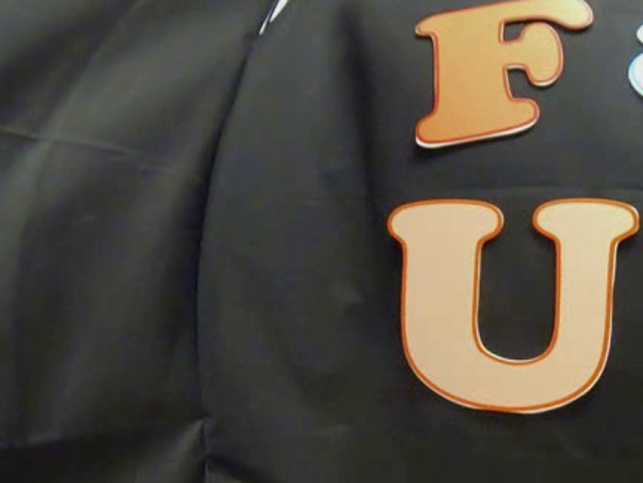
Operator: Length of the straight line joining pixel (364, 281) and pixel (579, 399) (millimeters)? Return JSON.
Robot: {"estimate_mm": 335}
Operator: Length of the straight line joining pixel (389, 297) and pixel (211, 464) (millimeters)? Return JSON.
Robot: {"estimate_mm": 345}
Operator: Length of the straight line joining pixel (288, 131) and pixel (291, 196) (millimeters)? Return JSON.
Robot: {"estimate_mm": 112}
Operator: Let me know the depth of pixel (288, 131). Give it in millimeters. Return JSON.
Robot: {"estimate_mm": 688}
